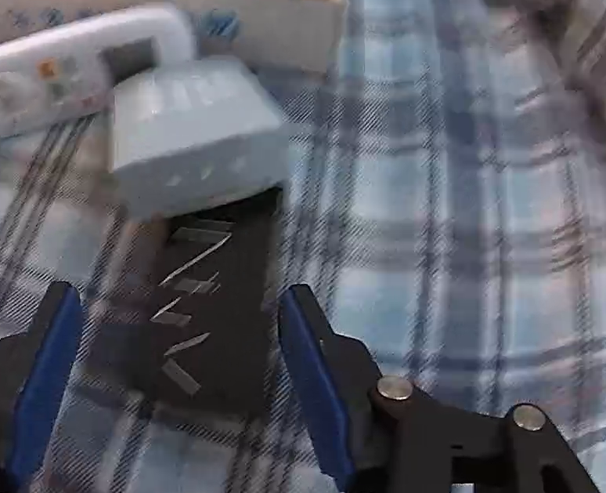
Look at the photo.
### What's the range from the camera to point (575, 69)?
That's 0.180 m.

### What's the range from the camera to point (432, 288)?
That's 0.150 m.

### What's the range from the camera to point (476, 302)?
That's 0.149 m.

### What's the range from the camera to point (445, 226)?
That's 0.159 m.

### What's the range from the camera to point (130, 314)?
That's 0.142 m.

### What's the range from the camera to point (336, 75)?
That's 0.185 m.

